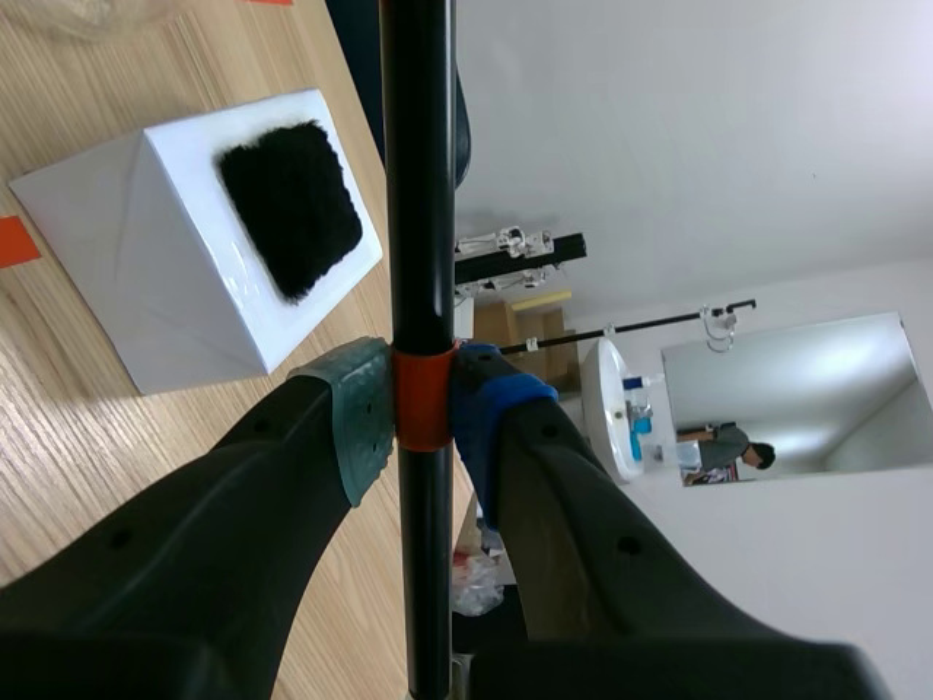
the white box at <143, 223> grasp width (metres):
0.11
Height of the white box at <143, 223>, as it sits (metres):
0.08
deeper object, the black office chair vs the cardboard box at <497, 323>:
cardboard box
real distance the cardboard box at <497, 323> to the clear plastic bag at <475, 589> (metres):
1.06
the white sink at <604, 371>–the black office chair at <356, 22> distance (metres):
1.75
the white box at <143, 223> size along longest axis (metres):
0.16
